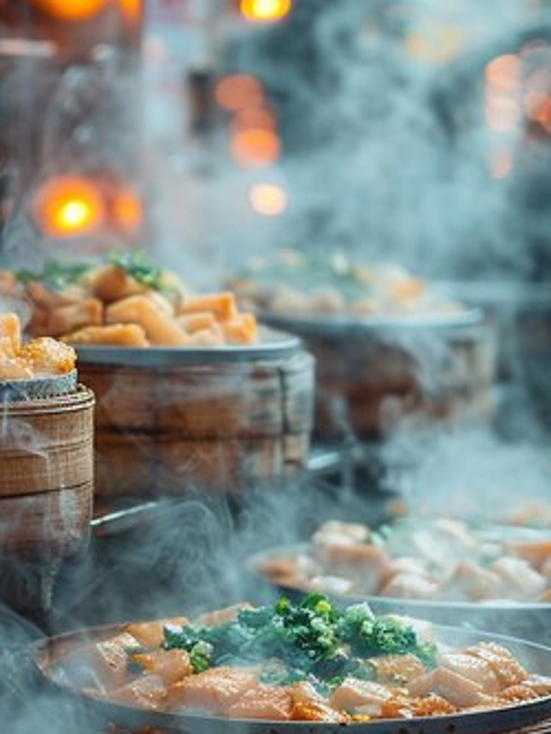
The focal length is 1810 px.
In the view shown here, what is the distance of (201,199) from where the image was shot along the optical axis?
1278 cm

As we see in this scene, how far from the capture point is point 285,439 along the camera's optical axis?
5.42 meters

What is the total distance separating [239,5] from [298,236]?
3190mm

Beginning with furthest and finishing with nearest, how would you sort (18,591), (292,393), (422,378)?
(422,378) → (292,393) → (18,591)

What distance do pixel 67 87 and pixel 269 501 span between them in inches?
222

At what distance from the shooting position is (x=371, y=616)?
471 centimetres

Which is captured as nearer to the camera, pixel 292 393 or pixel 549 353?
pixel 292 393

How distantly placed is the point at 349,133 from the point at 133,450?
296 inches

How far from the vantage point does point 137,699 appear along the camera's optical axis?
13.7 feet

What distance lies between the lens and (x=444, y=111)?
32.8ft

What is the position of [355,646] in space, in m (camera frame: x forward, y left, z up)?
(4.56, -0.20, -0.71)

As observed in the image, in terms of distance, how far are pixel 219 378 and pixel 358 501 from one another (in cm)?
188

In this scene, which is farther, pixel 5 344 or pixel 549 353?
pixel 549 353

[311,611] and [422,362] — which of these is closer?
[311,611]

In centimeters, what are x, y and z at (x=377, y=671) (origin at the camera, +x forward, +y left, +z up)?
(440, -25, -74)

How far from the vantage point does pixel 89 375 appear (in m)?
5.11

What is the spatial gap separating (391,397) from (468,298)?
2702 millimetres

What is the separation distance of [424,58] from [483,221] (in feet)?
17.5

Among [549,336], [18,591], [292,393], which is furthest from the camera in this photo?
[549,336]

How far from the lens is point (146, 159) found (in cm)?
1146

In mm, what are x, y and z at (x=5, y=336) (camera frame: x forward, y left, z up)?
(4371, 656, 75)

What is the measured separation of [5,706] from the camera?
4270 mm

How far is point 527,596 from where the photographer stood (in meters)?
5.58
